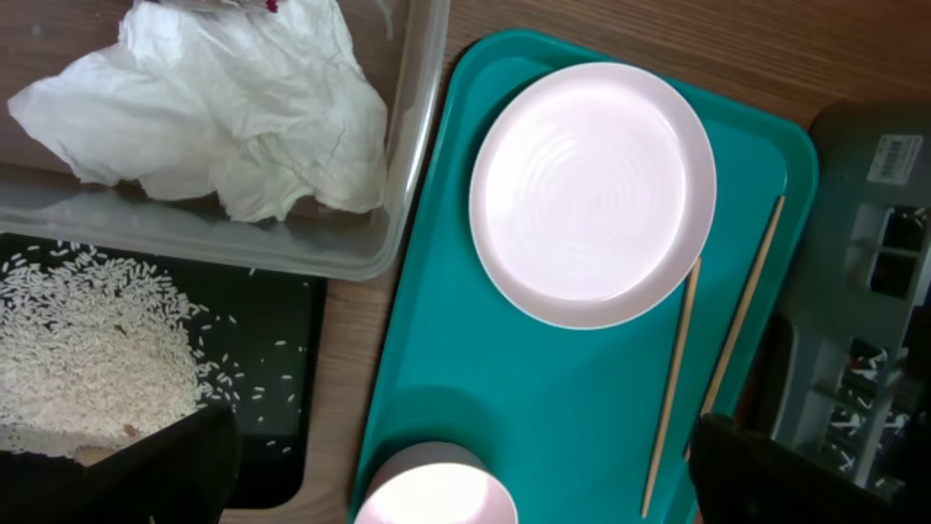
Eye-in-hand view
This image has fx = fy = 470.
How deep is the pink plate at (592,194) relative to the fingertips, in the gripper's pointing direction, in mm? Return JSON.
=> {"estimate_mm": 262}
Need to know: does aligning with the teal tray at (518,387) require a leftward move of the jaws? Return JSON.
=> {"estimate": false}
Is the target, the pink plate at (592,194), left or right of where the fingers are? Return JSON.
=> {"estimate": "right"}
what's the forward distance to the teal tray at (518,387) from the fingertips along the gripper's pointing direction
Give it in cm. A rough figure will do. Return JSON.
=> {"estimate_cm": 22}
